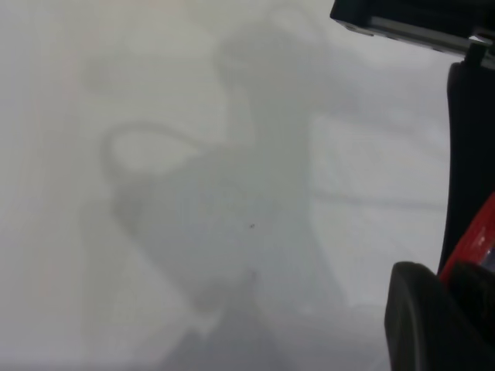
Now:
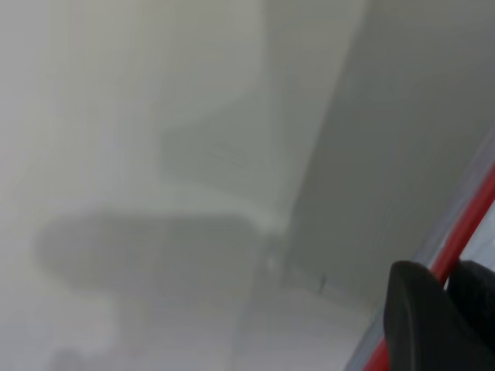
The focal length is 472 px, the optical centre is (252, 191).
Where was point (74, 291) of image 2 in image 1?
out of view
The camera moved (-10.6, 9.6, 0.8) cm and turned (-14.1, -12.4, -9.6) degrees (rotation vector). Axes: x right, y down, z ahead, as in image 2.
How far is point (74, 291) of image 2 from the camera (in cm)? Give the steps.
In image 1: out of view, so can't triangulate
Depth by eye: about 20.4 cm
